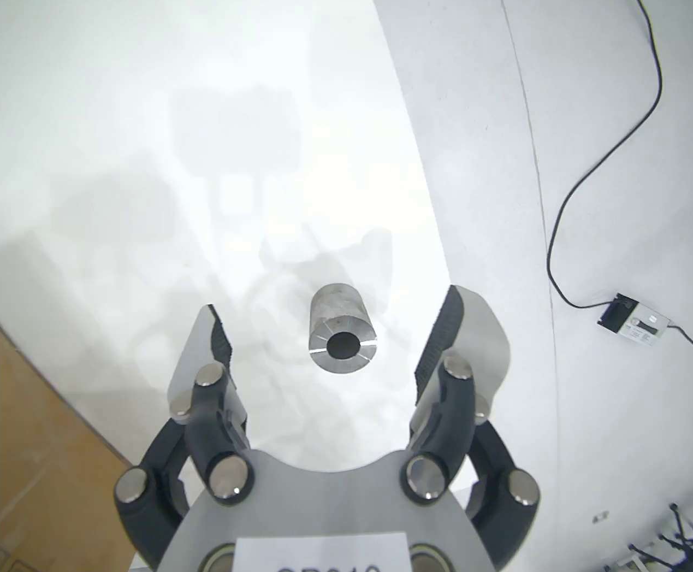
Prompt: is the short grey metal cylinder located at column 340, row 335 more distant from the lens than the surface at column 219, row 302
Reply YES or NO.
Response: NO

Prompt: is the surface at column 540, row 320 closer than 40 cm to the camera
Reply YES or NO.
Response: NO

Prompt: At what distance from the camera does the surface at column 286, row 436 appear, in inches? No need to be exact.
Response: The surface at column 286, row 436 sits about 9 in away.

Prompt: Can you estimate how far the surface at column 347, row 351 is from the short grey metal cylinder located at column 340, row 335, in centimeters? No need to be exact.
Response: Approximately 1 cm.

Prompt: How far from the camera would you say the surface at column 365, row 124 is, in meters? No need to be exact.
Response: 0.15 m or so.

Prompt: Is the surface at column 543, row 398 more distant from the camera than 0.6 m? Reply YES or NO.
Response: YES

